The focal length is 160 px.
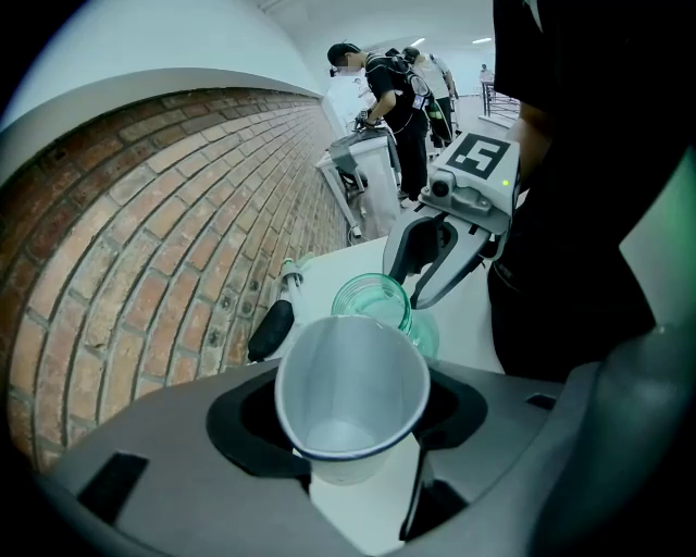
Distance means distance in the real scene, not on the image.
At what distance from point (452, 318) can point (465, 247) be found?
231 millimetres

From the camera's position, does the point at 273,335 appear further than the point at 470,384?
Yes

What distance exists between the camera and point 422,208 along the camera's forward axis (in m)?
0.176

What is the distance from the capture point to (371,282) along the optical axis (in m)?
0.143

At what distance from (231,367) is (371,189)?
7.666 ft

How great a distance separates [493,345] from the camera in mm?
242

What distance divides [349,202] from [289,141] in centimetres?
128.2

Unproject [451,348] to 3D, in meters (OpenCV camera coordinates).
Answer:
(0.200, 0.138, 0.271)

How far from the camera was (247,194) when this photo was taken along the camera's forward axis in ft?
1.639

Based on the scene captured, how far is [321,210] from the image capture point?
1.132 m

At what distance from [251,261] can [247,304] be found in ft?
0.443

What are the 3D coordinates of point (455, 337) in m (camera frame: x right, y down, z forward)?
(0.210, 0.120, 0.279)

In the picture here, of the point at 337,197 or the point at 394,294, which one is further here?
the point at 337,197

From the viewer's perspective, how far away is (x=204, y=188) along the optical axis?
13.45 inches

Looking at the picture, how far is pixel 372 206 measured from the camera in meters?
1.863

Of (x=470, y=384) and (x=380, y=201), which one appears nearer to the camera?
(x=470, y=384)

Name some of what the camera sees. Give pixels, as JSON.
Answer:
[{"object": "white cup", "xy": [351, 381]}]

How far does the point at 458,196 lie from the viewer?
0.138 metres
